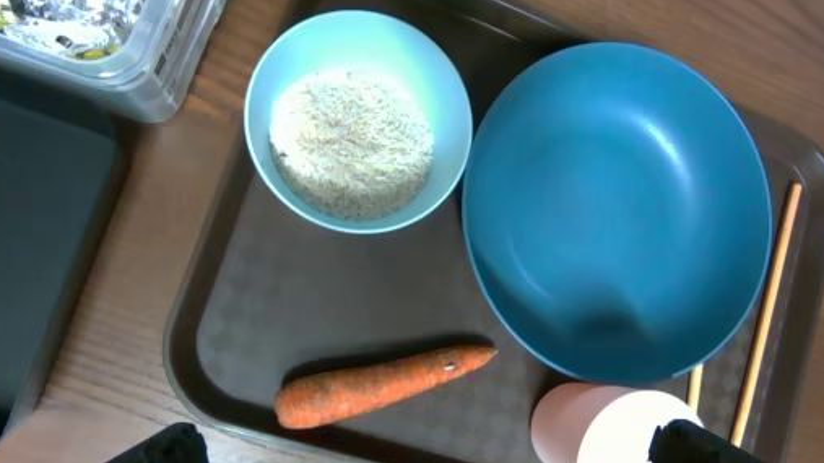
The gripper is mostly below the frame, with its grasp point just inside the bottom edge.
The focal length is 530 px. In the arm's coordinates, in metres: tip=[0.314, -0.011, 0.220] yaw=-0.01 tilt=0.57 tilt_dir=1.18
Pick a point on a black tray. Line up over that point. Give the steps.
Black tray: pixel (294, 306)
Going straight down, the gripper lands at: (336, 346)
Error right in the picture ~ -0.024 m
Error up in the picture ~ 0.025 m
Picture right, in the arm's axes = (cos(yaw), sin(yaw)) = (cos(-0.01), sin(-0.01)) = (1.000, -0.010)
Picture up, in the arm's axes = (-sin(yaw), cos(yaw)) = (0.010, 1.000)
Move = error right * picture right + error up * picture up = -0.024 * (1.000, -0.010) + 0.025 * (0.010, 1.000) = (-0.024, 0.025) m
New position = tip + move = (0.314, -0.011) + (-0.024, 0.025) = (0.290, 0.014) m
Distance to move = sqrt((-0.024)**2 + 0.025**2) = 0.035 m
Lined up before the move (within 0.02 m)? 0.035 >= 0.02, so no
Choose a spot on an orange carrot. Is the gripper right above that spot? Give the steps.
Orange carrot: pixel (322, 398)
Going straight down, the gripper lands at: (336, 346)
Error right in the picture ~ -0.009 m
Error up in the picture ~ -0.025 m
Picture right, in the arm's axes = (cos(yaw), sin(yaw)) = (cos(-0.01), sin(-0.01)) = (1.000, -0.010)
Picture up, in the arm's axes = (-sin(yaw), cos(yaw)) = (0.010, 1.000)
Move = error right * picture right + error up * picture up = -0.009 * (1.000, -0.010) + (-0.025) * (0.010, 1.000) = (-0.009, -0.025) m
New position = tip + move = (0.314, -0.011) + (-0.009, -0.025) = (0.305, -0.036) m
Distance to move = sqrt((-0.009)**2 + (-0.025)**2) = 0.027 m
Lined up (within 0.02 m)? 0.027 >= 0.02, so no
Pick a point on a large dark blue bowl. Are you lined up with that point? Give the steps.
Large dark blue bowl: pixel (620, 207)
Going straight down, the gripper lands at: (336, 346)
Error right in the picture ~ 0.186 m
Error up in the picture ~ 0.092 m
Picture right, in the arm's axes = (cos(yaw), sin(yaw)) = (cos(-0.01), sin(-0.01)) = (1.000, -0.010)
Picture up, in the arm's axes = (-sin(yaw), cos(yaw)) = (0.010, 1.000)
Move = error right * picture right + error up * picture up = 0.186 * (1.000, -0.010) + 0.092 * (0.010, 1.000) = (0.187, 0.090) m
New position = tip + move = (0.314, -0.011) + (0.187, 0.090) = (0.501, 0.079) m
Distance to move = sqrt(0.187**2 + 0.090**2) = 0.208 m
Lined up (within 0.02 m)? 0.208 >= 0.02, so no
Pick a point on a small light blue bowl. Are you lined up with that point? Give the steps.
Small light blue bowl: pixel (355, 41)
Going straight down, the gripper lands at: (336, 346)
Error right in the picture ~ 0.004 m
Error up in the picture ~ 0.172 m
Picture right, in the arm's axes = (cos(yaw), sin(yaw)) = (cos(-0.01), sin(-0.01)) = (1.000, -0.010)
Picture up, in the arm's axes = (-sin(yaw), cos(yaw)) = (0.010, 1.000)
Move = error right * picture right + error up * picture up = 0.004 * (1.000, -0.010) + 0.172 * (0.010, 1.000) = (0.006, 0.172) m
New position = tip + move = (0.314, -0.011) + (0.006, 0.172) = (0.320, 0.161) m
Distance to move = sqrt(0.006**2 + 0.172**2) = 0.172 m
Lined up (within 0.02 m)? 0.172 >= 0.02, so no
